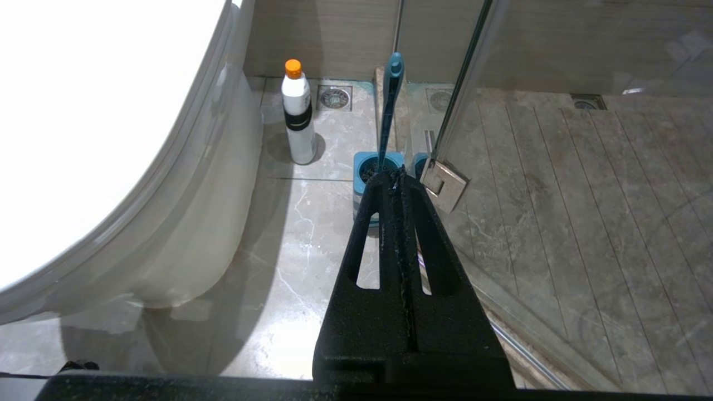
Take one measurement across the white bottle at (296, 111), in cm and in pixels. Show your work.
True span ≈ 5.6 cm
Opposite edges: (284, 113), (311, 109)
Span in pixels = sqrt((311 - 284)^2 + (113 - 109)^2) = 27 px
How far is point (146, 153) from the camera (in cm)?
37.1
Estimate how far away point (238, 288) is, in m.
0.70
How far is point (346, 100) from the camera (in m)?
0.96
